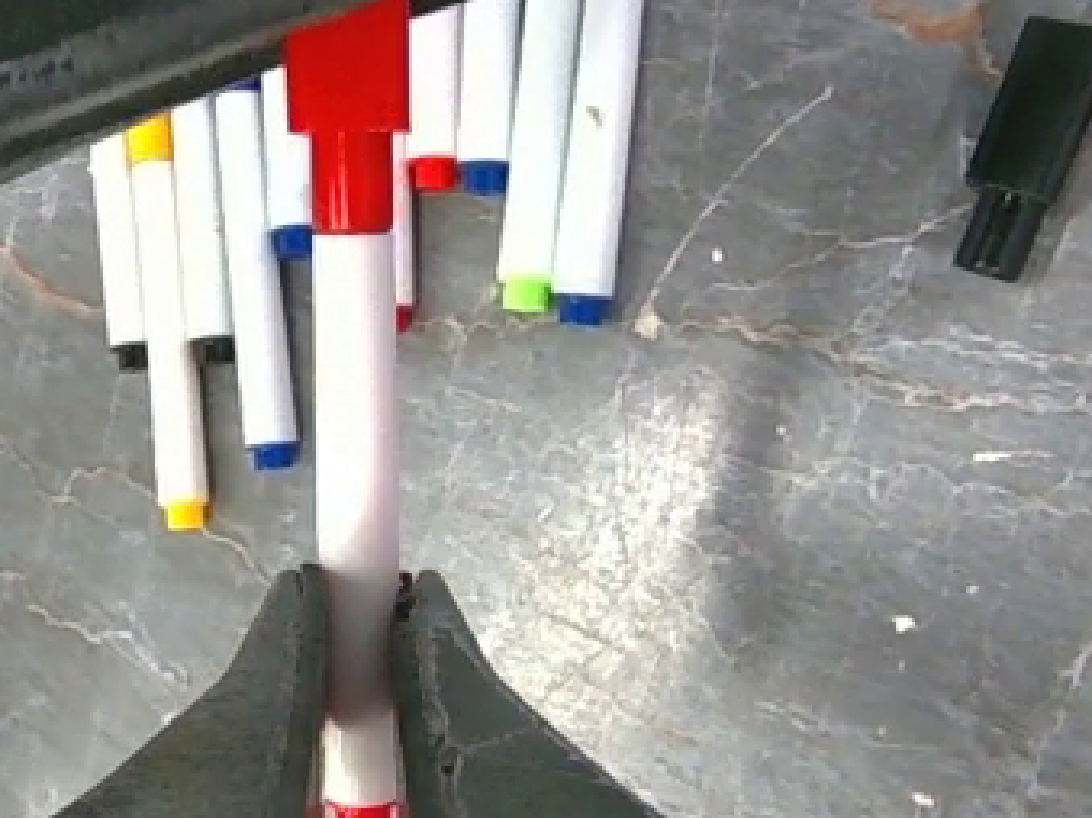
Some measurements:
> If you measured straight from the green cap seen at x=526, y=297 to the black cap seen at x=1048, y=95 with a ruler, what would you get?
It's about 8.0 cm.
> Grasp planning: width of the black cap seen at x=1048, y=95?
Maybe 1.2 cm.
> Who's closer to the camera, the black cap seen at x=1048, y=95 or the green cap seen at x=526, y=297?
I'd say the black cap.
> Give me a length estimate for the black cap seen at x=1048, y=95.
Approximately 3.4 cm.
